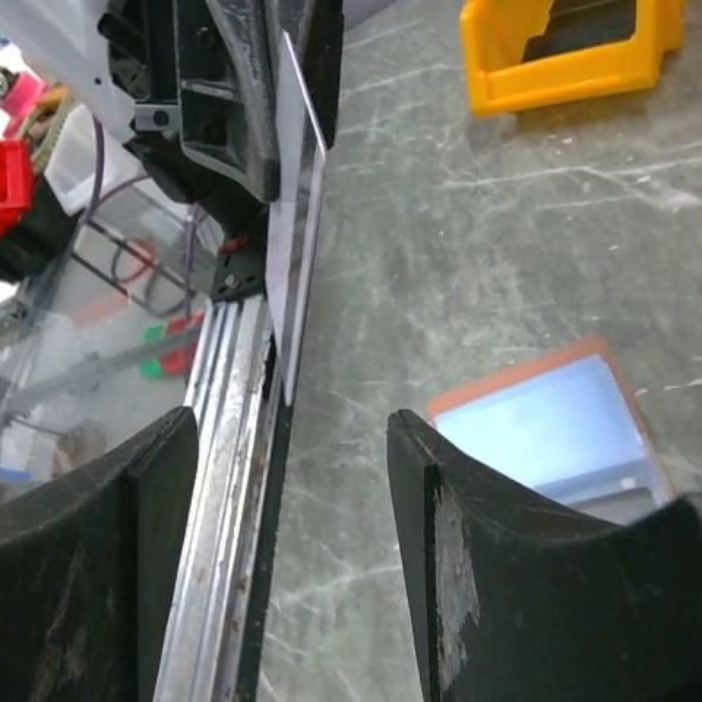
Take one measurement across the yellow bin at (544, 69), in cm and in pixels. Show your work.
Real size ≈ 12.0 cm
Edge pixels: (465, 57), (661, 57)
Apparent size = 661 − 465 = 196 px
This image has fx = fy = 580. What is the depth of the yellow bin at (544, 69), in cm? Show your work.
Distance = focal length × real size / apparent size = 580 × 12.0 / 196 = 35.5 cm
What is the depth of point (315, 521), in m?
0.36
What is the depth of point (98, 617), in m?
0.08
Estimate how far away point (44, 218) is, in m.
0.82
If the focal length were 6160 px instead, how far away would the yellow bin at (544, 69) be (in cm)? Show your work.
Distance = focal length × real size / apparent size = 6160 × 12.0 / 196 = 377.1 cm
